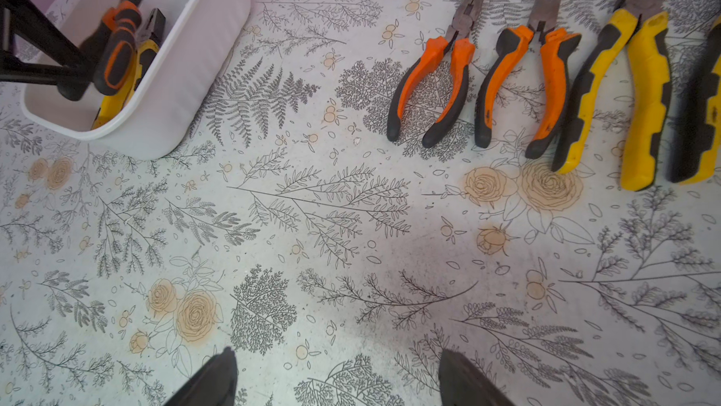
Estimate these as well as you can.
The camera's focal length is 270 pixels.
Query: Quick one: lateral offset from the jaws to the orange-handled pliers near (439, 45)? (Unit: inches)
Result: Right: 3.3 in.
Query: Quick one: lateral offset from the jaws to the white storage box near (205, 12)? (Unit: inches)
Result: Left: 4.8 in.
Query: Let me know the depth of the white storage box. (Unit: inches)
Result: Around 9.9 in.
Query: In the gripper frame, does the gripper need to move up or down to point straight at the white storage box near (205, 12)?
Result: Up.
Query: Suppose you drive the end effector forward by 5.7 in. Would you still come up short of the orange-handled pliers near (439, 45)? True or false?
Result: True.
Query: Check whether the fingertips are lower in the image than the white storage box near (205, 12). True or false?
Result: True.
